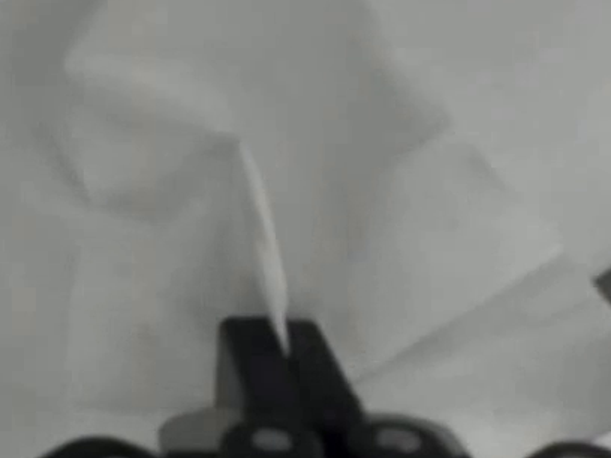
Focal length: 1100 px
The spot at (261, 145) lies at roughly 17.2 cm from the camera.
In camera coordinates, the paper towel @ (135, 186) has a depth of 17.2 cm.
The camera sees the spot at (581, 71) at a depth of 17.5 cm.
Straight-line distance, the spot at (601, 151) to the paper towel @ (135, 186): 6.9 cm.
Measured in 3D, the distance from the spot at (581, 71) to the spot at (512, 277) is 3.2 cm.
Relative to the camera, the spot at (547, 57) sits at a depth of 17.5 cm.
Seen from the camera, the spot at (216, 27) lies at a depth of 17.5 cm.
